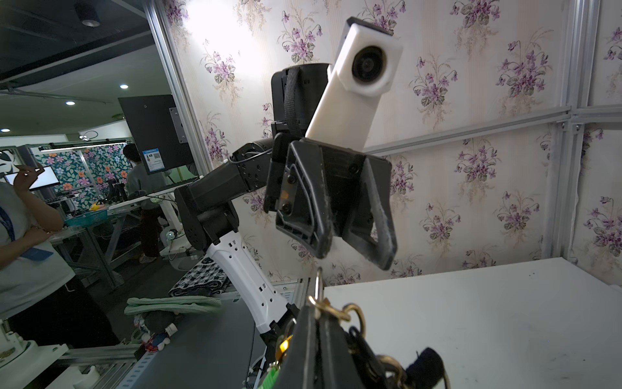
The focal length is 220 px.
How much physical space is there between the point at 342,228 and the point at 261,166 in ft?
0.455

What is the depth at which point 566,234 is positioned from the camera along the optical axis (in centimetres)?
62.1

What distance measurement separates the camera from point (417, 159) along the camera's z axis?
64.4cm

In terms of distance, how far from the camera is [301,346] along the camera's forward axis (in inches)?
2.81

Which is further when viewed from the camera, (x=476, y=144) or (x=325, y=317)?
(x=476, y=144)

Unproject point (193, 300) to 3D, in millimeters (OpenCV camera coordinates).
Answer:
(-343, 286, 625)

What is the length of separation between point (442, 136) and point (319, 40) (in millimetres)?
407

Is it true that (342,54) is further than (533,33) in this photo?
No

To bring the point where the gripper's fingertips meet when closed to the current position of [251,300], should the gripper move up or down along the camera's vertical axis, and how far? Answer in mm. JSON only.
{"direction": "down", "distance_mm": 144}

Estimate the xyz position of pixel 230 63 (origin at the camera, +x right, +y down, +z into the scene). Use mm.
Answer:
(-232, -340, 614)

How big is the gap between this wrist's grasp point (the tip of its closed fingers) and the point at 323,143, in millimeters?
110

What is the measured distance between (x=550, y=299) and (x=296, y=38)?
0.871 m

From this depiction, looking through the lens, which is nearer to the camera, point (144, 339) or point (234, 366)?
point (234, 366)

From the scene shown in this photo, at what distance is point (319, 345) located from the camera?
0.072m

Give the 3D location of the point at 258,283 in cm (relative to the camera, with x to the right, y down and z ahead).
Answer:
(-10.9, 16.7, 43.2)

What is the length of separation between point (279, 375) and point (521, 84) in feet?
2.650

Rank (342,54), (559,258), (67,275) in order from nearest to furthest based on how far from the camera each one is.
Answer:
(342,54) → (559,258) → (67,275)

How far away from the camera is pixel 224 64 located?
2.024ft

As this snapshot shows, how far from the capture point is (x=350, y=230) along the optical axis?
171 mm

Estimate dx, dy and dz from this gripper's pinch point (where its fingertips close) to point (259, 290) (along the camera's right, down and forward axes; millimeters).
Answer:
(-107, 129, 336)

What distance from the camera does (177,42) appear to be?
61.0cm

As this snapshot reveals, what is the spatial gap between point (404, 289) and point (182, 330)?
0.684 m

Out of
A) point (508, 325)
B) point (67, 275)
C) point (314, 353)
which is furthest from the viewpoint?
point (67, 275)

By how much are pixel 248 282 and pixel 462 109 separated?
67.3 cm

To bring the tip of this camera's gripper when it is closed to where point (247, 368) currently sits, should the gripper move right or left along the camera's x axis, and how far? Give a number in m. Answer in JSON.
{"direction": "left", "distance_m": 0.157}

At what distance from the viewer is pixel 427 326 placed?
1.710ft

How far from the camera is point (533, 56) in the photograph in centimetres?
54.6
